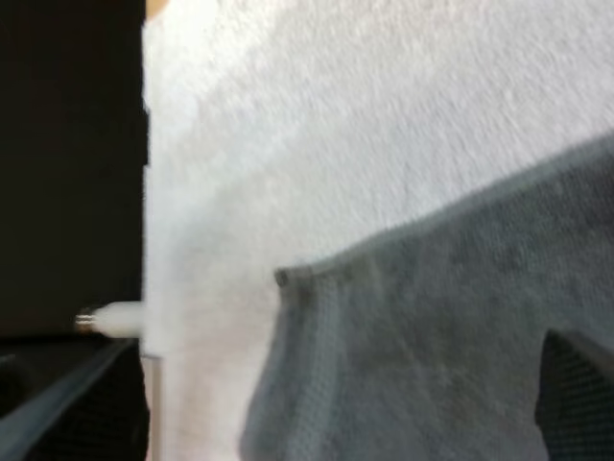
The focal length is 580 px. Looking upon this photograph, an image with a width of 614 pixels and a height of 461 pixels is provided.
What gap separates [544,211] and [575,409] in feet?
0.522

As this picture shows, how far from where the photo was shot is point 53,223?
0.839 m

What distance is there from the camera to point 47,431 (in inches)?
2.80

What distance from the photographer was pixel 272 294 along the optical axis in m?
0.420

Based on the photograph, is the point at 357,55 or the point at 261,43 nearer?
the point at 357,55

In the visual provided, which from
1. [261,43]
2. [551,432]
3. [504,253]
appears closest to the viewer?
[551,432]

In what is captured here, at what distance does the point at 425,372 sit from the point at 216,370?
0.253m

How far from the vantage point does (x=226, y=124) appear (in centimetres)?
49.3

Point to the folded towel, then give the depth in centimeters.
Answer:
[432, 356], 28.6 centimeters

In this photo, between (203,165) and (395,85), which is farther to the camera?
(203,165)

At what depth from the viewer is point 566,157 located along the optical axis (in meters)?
0.227

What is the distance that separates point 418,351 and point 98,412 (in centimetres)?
22.7

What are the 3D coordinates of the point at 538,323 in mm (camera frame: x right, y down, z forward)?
(90, 34, 236)

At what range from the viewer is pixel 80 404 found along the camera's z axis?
8.0 centimetres

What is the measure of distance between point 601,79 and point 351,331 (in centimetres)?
18.7

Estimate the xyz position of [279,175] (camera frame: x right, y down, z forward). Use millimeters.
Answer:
(-24, -46, 415)

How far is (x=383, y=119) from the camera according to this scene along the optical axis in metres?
0.320

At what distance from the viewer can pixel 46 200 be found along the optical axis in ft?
2.742
